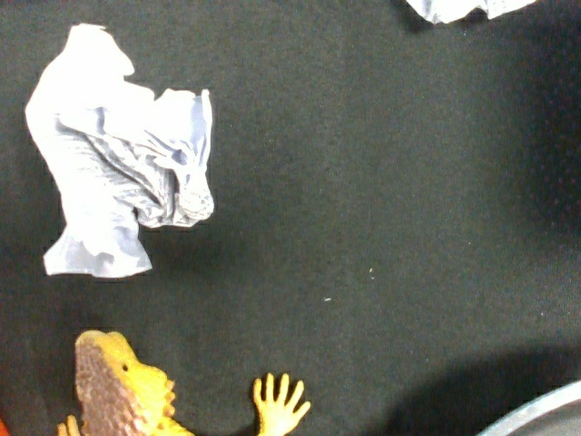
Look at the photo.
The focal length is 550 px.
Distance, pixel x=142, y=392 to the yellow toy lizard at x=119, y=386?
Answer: 8 millimetres
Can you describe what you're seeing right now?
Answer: I see a dark surface with crumpled white material, part of a yellow and brown toy reptile, and a curved pale rim in the corner.
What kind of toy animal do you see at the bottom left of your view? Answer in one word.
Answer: Lizard
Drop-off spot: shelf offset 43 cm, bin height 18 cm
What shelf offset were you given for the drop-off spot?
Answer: The shelf offset is 43 cm.
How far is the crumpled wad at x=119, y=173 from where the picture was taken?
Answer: 197 millimetres
